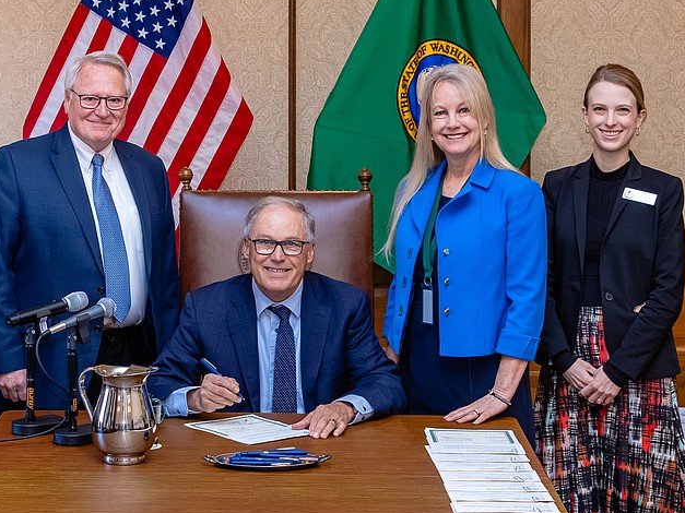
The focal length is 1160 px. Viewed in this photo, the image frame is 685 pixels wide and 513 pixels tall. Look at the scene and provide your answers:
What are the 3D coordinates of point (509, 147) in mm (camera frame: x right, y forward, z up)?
(694, 4930, 455)

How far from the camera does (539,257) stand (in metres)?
2.88

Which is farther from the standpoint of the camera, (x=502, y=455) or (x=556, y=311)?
(x=556, y=311)

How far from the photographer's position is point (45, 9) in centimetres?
534

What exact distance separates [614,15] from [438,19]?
1.02 metres

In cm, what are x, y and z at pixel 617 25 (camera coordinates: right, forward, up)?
(128, 555, 108)

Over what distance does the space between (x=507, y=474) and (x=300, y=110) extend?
3.49m

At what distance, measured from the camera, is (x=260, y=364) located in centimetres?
277

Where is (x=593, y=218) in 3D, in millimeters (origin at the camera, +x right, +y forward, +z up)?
(638, 3042, 97)

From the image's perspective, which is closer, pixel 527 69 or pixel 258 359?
pixel 258 359

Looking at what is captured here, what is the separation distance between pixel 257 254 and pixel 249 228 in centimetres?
7

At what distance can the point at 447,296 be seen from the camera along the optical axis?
114 inches

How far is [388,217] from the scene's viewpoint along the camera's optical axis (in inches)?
195

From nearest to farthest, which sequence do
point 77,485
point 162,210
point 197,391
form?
point 77,485 → point 197,391 → point 162,210

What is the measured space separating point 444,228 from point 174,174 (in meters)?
2.29

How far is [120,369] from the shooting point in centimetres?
227

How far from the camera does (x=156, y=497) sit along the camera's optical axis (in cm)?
200

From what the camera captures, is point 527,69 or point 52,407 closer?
point 52,407

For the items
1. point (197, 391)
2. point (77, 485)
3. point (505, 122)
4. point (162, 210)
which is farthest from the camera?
point (505, 122)

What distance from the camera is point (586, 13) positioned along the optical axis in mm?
5537

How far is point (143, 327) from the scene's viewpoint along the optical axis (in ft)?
10.3

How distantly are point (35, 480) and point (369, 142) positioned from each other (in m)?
3.00

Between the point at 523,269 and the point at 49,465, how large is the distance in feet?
4.12
